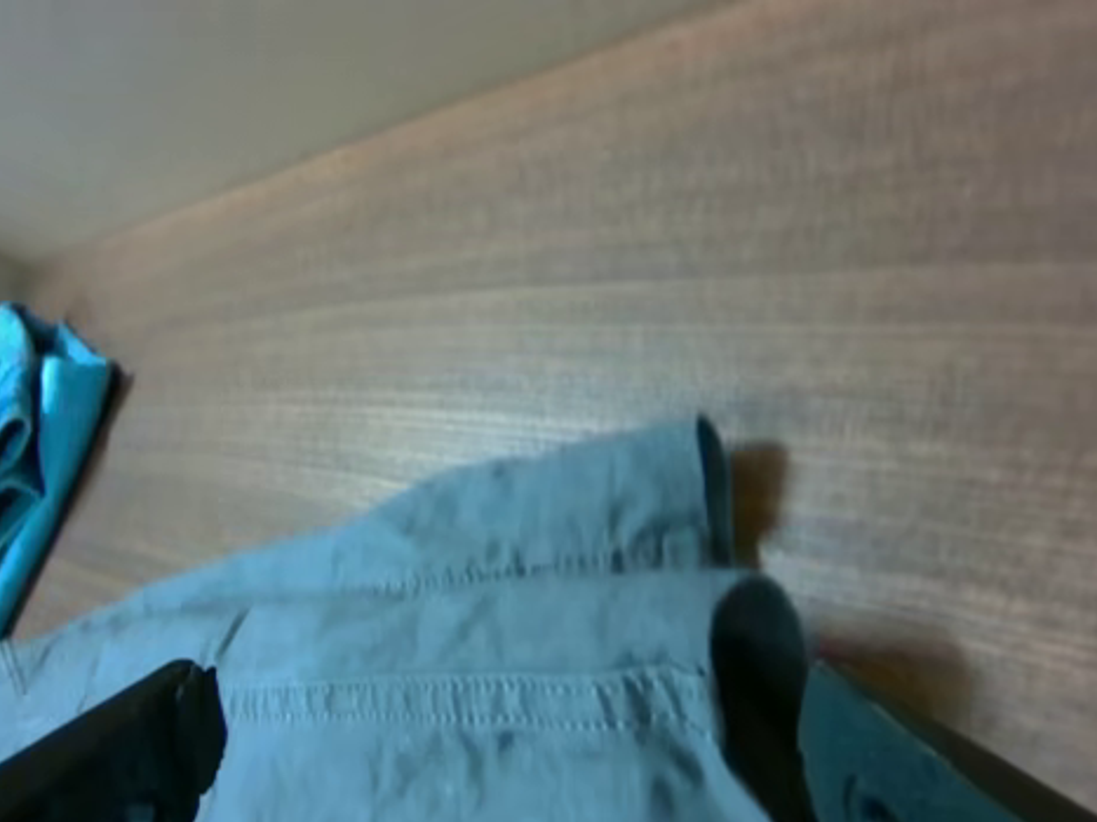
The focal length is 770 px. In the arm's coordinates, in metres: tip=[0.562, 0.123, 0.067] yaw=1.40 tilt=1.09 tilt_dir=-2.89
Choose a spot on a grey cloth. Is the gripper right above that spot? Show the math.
Grey cloth: at (454, 647)
Spot straight below the gripper: (749, 752)
Error right in the image ≈ -0.073 m
Error up in the image ≈ 0.029 m
Image right, in the arm's axes = (cos(yaw), sin(yaw)) = (cos(1.40), sin(1.40)) = (0.170, 0.985)
Image up, in the arm's axes = (-sin(yaw), cos(yaw)) = (-0.985, 0.170)
Move = error right * image right + error up * image up = -0.073 * (0.170, 0.985) + 0.029 * (-0.985, 0.170) = (-0.041, -0.067) m
New position = tip + move = (0.562, 0.123) + (-0.041, -0.067) = (0.521, 0.056) m
Length of the move = sqrt((-0.041)^2 + (-0.067)^2) = 0.079 m
Lined up (within 0.02 m)? 0.079 >= 0.02, so no
